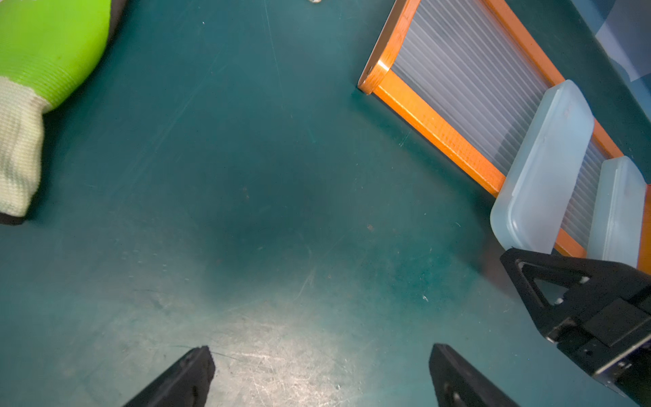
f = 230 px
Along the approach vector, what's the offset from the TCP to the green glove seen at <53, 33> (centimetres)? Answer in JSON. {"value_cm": 8.7}
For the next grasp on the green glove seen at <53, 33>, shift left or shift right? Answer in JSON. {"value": "left"}
